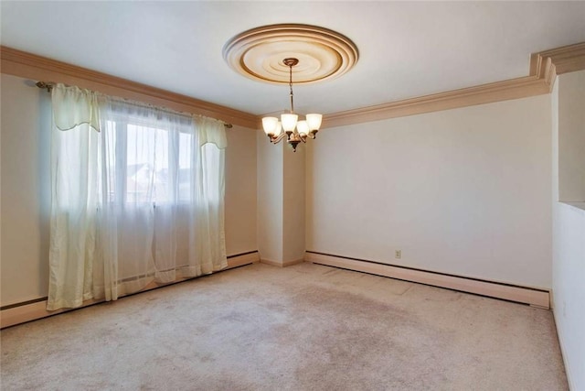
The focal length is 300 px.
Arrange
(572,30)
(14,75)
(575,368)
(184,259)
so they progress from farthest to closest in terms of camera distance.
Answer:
(184,259), (14,75), (572,30), (575,368)

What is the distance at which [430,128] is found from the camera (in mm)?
4062

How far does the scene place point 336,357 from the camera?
89.0 inches

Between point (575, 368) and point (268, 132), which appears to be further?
point (268, 132)

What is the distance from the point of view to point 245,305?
10.8 feet

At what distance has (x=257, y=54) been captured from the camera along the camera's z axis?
270cm

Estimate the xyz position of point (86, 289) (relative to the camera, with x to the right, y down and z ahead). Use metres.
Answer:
(-2.18, 1.00, 3.17)

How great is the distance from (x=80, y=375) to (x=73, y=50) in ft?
8.87

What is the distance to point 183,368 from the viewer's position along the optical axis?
2.13m

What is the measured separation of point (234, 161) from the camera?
491 centimetres

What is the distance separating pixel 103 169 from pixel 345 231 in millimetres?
3471

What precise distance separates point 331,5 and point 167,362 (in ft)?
9.19

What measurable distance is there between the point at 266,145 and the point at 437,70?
284 cm

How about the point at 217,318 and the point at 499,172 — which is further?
the point at 499,172

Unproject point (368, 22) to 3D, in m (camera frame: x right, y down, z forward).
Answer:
(0.57, -1.30, 2.25)

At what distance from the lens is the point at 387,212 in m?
4.46

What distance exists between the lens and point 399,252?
4.33m

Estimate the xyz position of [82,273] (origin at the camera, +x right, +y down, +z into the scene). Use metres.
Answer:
(-2.17, 0.80, 3.10)

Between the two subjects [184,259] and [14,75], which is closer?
[14,75]

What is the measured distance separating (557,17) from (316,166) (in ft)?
11.5

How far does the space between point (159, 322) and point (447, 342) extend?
2582 millimetres

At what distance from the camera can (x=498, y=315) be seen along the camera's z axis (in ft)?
9.91

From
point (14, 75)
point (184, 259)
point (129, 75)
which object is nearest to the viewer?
point (14, 75)
